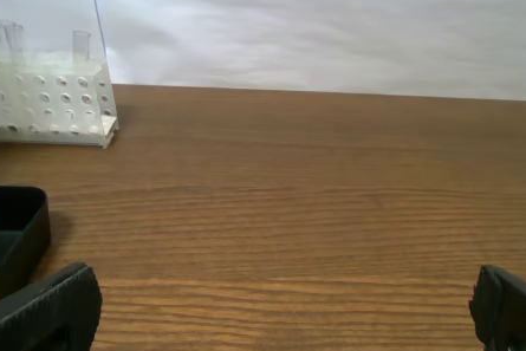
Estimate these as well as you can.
Compute the lateral displacement of the rack at (20, 102) from the center of the fingertips.
12.0 in to the left.

How far must the jaws travel forward to reach the level of the rack at (20, 102)?
11.7 in.

